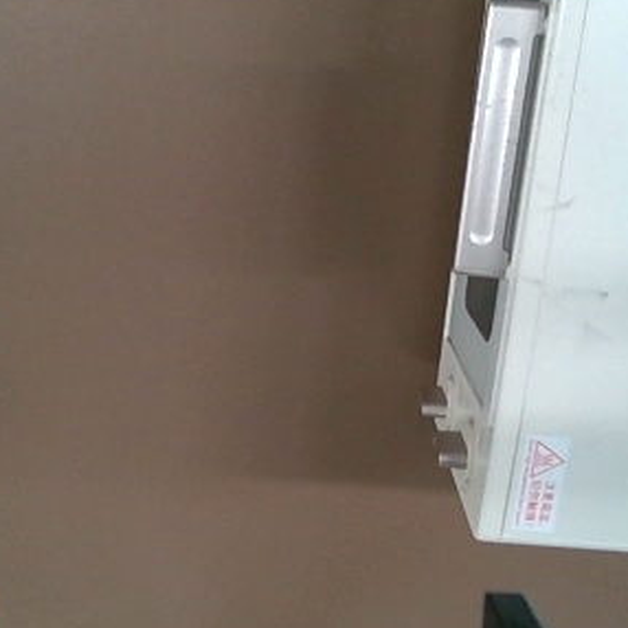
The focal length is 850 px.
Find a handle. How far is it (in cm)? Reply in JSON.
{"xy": [514, 25], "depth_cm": 39.7}
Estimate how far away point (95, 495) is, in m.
0.67
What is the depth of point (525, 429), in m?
0.43
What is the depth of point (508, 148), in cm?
41.0
